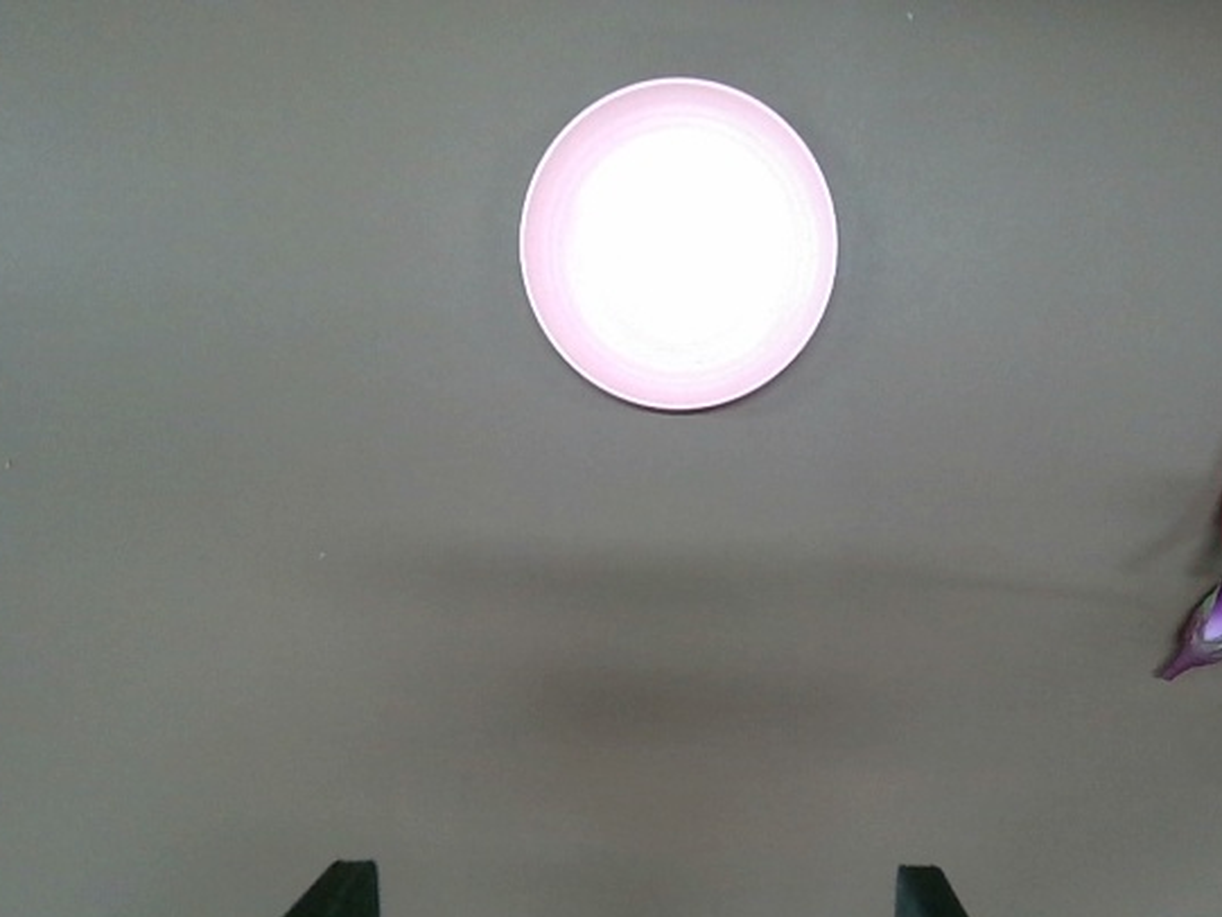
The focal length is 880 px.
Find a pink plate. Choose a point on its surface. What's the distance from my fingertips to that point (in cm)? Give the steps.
Where the fingertips would meet: at (640, 883), depth: about 16.4 cm
Pink plate: at (676, 238), depth: about 55.3 cm
Ahead = object depth - fingertip depth = 55.3 - 16.4 = 38.9 cm
Right of the fingertips: about -0.2 cm
Down from the fingertips: about -26.1 cm
Total distance = sqrt(ahead^2 + right^2 + down^2) = sqrt(38.9^2 + (-0.2)^2 + (-26.1)^2) = 46.8 cm
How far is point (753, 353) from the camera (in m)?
0.564
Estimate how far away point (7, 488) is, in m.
0.602
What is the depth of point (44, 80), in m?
0.549
